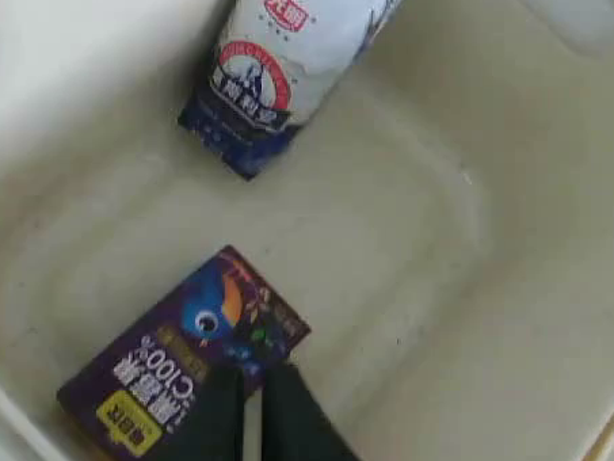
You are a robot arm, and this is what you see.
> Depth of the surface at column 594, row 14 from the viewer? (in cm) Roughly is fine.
~27 cm
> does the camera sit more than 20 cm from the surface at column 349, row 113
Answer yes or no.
yes
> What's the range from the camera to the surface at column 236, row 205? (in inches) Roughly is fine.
~12 in
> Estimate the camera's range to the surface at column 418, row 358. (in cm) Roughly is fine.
~29 cm
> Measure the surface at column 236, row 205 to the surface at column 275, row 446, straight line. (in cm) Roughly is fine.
~22 cm
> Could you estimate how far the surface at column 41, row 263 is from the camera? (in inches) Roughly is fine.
~11 in
